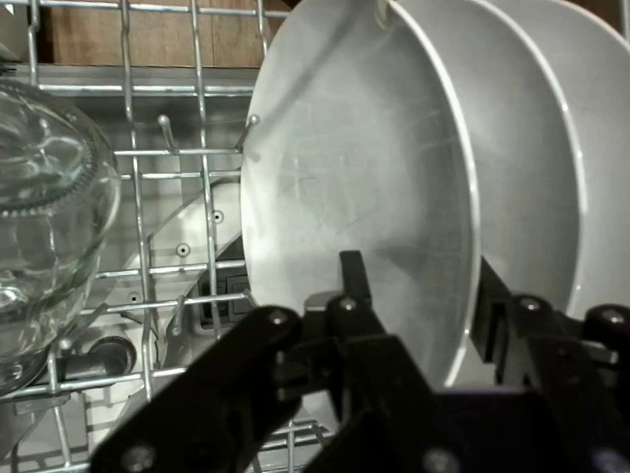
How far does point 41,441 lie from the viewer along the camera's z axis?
30.5 cm

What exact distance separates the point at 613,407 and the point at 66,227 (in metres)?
0.160

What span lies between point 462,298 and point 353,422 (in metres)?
0.079

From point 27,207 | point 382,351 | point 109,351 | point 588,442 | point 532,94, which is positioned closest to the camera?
point 588,442

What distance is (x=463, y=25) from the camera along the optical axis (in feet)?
0.613

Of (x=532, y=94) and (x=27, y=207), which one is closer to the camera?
(x=27, y=207)

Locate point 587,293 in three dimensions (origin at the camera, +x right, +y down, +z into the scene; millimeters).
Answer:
(107, 22, 187)

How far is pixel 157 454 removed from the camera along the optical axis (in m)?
0.079

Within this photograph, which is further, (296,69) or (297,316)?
(296,69)

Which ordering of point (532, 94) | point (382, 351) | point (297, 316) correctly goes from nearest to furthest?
point (382, 351) → point (297, 316) → point (532, 94)

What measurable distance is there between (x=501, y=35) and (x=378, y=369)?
140 millimetres

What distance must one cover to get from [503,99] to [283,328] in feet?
0.415

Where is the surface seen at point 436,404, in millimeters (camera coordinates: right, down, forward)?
(20, 28, 80)

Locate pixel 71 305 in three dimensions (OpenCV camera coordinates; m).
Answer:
(-0.098, 0.028, 0.197)

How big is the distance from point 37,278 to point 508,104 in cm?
18.0

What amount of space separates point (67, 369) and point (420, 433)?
257 millimetres

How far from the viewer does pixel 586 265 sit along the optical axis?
0.189m

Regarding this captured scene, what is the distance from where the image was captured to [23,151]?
0.528 ft

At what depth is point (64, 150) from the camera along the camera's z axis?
167mm

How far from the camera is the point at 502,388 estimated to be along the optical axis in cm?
9.7

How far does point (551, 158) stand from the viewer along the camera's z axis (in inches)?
6.57

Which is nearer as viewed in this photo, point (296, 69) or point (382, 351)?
point (382, 351)

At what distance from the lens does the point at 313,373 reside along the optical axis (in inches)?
4.74
